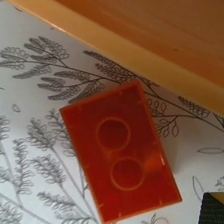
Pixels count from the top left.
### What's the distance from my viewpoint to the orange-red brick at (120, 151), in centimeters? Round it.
11 cm.

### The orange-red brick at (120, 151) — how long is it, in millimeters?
47 mm.

